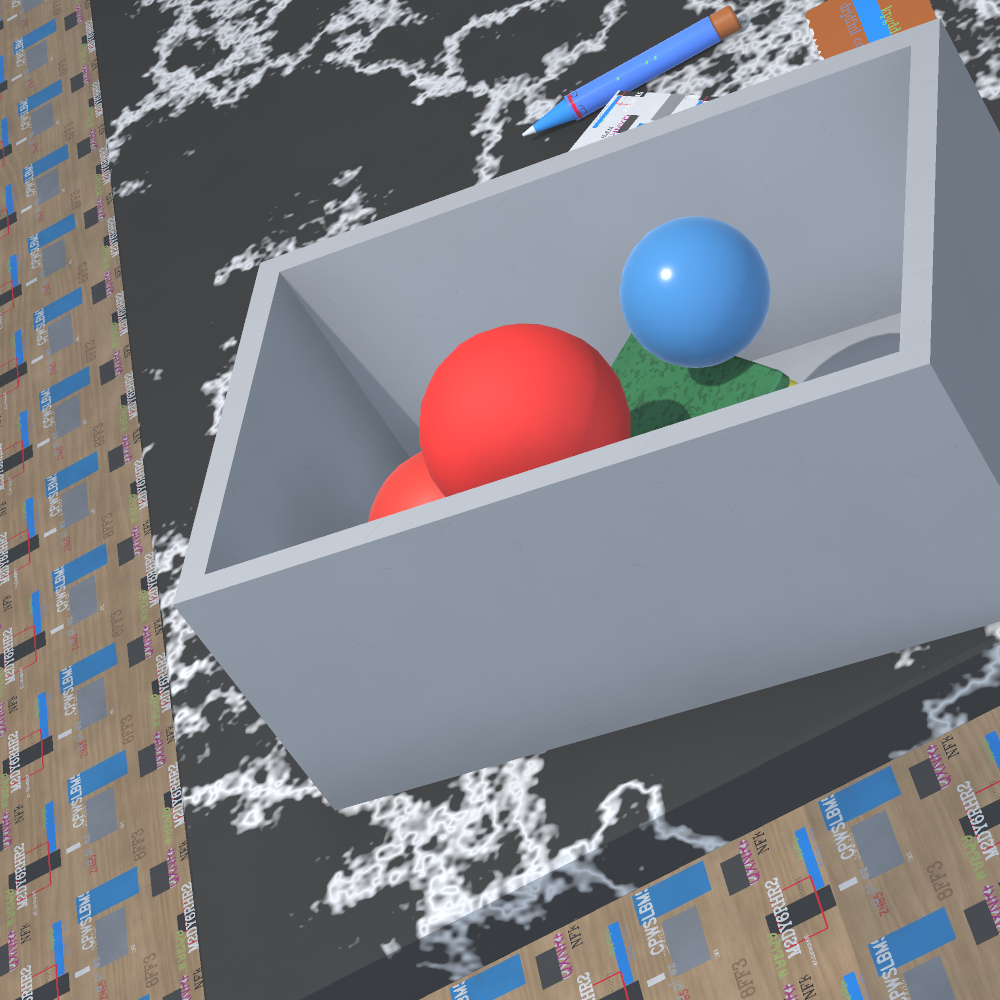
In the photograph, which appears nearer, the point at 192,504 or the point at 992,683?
the point at 992,683

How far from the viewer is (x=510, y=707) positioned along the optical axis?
1282 mm

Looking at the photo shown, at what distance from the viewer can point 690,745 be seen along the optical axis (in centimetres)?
125.8

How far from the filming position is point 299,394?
1.381 metres

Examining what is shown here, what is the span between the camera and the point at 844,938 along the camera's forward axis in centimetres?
249.2

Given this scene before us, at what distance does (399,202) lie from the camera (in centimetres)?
163.4

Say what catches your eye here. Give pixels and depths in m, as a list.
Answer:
- ball (695, 292): 1.268 m

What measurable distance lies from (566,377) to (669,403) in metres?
0.078

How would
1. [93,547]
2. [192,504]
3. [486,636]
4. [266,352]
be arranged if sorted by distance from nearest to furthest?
[486,636], [266,352], [192,504], [93,547]

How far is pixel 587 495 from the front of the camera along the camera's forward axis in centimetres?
120.4

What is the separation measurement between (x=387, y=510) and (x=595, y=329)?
0.437 feet

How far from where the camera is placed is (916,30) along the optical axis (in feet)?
4.245

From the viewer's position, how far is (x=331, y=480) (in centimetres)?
138.5

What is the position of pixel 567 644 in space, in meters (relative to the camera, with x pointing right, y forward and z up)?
(0.025, 1.256, -0.053)

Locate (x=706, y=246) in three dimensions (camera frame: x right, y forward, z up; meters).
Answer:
(0.076, 1.273, 0.094)

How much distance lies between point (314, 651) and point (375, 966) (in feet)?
0.386

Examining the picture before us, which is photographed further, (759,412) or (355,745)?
(355,745)

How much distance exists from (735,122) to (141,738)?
1.852m
